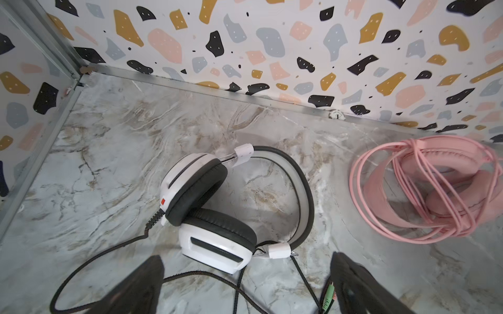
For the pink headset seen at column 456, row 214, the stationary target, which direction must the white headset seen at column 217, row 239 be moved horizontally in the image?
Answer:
Right.
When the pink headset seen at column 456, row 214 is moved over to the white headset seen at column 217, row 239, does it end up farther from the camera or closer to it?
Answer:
Closer.
